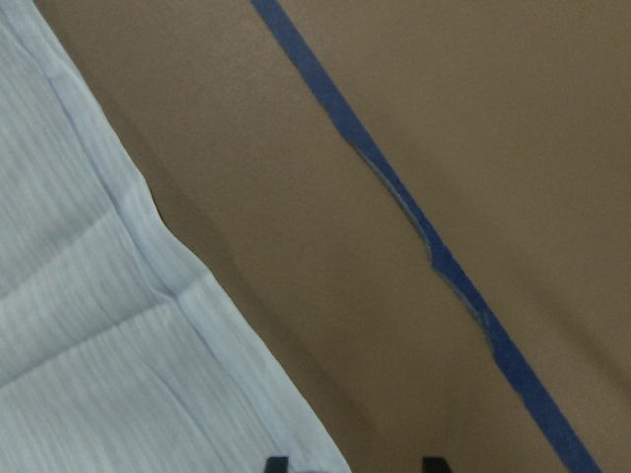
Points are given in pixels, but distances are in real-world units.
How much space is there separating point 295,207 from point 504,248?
8.4cm

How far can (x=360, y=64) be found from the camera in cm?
19.4

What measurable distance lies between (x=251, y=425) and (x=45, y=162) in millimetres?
137

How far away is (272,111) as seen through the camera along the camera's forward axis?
0.192 meters

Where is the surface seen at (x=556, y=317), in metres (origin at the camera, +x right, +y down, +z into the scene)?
(0.091, 0.031, 0.173)

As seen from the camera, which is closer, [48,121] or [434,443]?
[434,443]

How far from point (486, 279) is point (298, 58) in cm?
12.0

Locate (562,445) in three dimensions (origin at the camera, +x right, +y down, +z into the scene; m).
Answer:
(0.089, 0.077, 0.165)

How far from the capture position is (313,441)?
0.168m

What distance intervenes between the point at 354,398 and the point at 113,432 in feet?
0.301

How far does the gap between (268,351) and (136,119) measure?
0.369ft

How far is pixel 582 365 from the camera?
170 mm

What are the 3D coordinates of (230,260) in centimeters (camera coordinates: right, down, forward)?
(-3.5, 1.0, 18.3)

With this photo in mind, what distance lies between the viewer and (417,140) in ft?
0.614

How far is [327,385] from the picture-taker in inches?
6.81

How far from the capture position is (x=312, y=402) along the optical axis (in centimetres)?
17.2

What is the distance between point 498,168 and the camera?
0.602 feet

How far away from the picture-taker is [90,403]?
0.570 feet

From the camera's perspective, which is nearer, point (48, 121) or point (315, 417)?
point (315, 417)

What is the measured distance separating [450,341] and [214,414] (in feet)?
0.305
